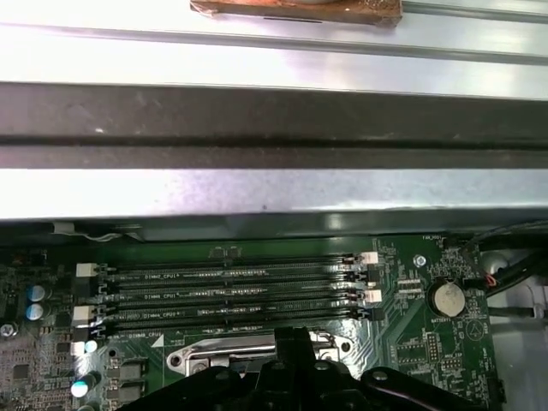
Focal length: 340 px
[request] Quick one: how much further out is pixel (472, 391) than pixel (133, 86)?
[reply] Approx. 15.4 cm
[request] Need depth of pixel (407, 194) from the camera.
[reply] Approx. 5.2 cm
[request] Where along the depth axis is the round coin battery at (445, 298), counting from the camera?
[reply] Approx. 20.2 cm
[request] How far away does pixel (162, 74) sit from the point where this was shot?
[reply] Approx. 22.6 cm
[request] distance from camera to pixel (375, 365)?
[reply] Approx. 19.5 cm
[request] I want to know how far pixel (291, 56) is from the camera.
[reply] Approx. 24.2 cm
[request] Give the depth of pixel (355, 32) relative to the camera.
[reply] Approx. 25.3 cm
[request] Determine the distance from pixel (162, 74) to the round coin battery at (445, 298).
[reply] Approx. 22.9 cm
